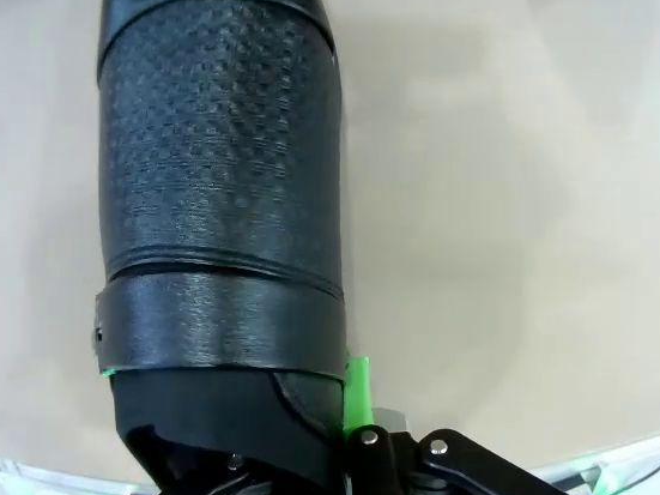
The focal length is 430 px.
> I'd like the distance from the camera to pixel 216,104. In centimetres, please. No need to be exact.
10 cm
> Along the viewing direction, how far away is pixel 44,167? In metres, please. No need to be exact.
0.17 m
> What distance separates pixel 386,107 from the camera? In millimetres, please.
162 mm
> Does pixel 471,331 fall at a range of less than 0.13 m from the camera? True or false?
false
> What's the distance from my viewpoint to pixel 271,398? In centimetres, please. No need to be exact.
10 cm
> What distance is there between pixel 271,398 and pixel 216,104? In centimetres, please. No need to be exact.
7 cm
